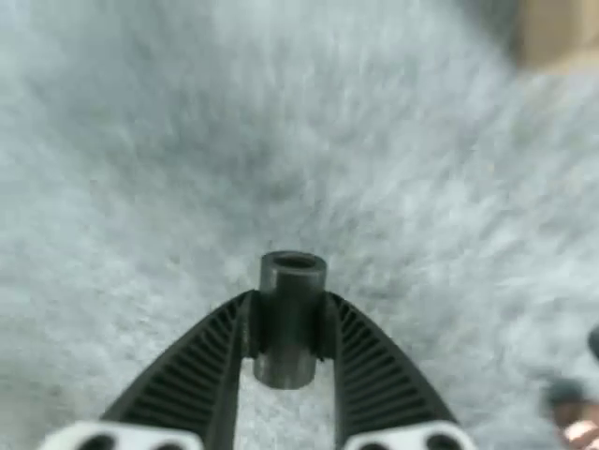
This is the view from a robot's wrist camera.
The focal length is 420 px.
Pixel column 385, row 191 or pixel column 23, row 140: which one is farther away from the camera?
A: pixel column 23, row 140
B: pixel column 385, row 191
Answer: A: pixel column 23, row 140
what is distance of pixel column 581, row 92 to the camera
A: 13cm
B: 102cm
C: 26cm
D: 52cm
Answer: A: 13cm
Of pixel column 182, row 192 and pixel column 497, row 209, which lies nearer to the camera?
A: pixel column 182, row 192
B: pixel column 497, row 209
Answer: B: pixel column 497, row 209
What distance is pixel column 97, row 181 from the camera at?
A: 18cm
B: 34cm
Answer: A: 18cm
Tell me how far into the scene pixel column 163, row 47 sits, measured from the camera.
A: 16cm
B: 7cm
C: 34cm
Answer: A: 16cm
How far is pixel column 581, row 92 away from pixel column 97, row 181?
A: 12cm
B: 29cm
C: 8cm
D: 19cm
Answer: D: 19cm
Distance, pixel column 497, row 209 to pixel column 23, row 140?
A: 5cm
B: 20cm
C: 3cm
D: 10cm
Answer: B: 20cm
